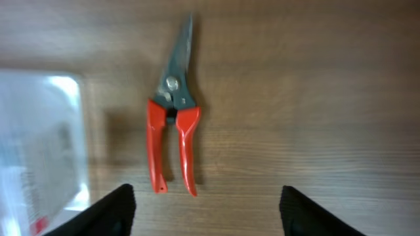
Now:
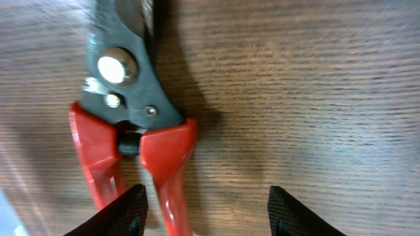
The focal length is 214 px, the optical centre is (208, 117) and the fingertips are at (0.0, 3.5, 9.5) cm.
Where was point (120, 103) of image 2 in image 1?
[171, 99]
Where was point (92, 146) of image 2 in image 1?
[155, 116]
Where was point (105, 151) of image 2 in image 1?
[160, 119]
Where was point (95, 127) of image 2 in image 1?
[157, 108]
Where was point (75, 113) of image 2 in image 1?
[149, 101]
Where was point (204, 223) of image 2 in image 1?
[201, 174]
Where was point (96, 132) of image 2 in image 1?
[158, 110]
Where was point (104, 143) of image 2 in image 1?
[160, 116]
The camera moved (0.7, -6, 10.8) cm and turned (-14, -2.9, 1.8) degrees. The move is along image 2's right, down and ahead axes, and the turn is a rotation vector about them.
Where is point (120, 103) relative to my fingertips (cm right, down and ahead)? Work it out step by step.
In image 1: (171, 99)
Lens distortion: small
With the camera's turn undone = (171, 99) rotated by (14, 2.9, -1.8) degrees = (179, 46)
Shift in x = 179 − 120 = 59 px
Pixels from centre = 179 − 208 = -29 px
Depth = (focal length × move right − pixels from centre × move ahead) / shift = (214 × 0.7 − (-29) × 10.8) / 59 = (149.8 − (-313.2)) / 59 = 463 / 59 = 7.8 cm
Right of the camera = (x − centre x) × depth / focal length = (120 − 208) × 7.8 / 214 = -3.2 cm
Down from the camera = (y − centre y) × depth / focal length = (103 − 117) × 7.8 / 214 = -0.5 cm
Offset = (right, down, depth) − fingertips = (-3.2, -0.5, 7.8) − (0.0, 3.5, 9.5) = (-3.2, -4.0, -1.7) cm
Would the fingertips close on that exact spot? no
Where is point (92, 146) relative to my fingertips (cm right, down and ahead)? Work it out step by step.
In image 1: (155, 116)
Lens distortion: small
With the camera's turn undone = (155, 116) rotated by (14, 2.9, -1.8) degrees = (164, 64)
Shift in y = 64 − 146 = -82 px
Pixels from centre = 64 − 117 = -53 px
Depth = (focal length × move down − pixels from centre × move ahead) / shift = (214 × (-6) − (-53) × 10.8) / (-82) = (-1284 − (-572.4)) / (-82) = -711.6 / (-82) = 8.7 cm
Right of the camera = (x − centre x) × depth / focal length = (92 − 208) × 8.7 / 214 = -4.7 cm
Down from the camera = (y − centre y) × depth / focal length = (146 − 117) × 8.7 / 214 = 1.2 cm
Offset = (right, down, depth) − fingertips = (-4.7, 1.2, 8.7) − (0.0, 3.5, 9.5) = (-4.7, -2.3, -0.8) cm
Would the fingertips close on that exact spot? no
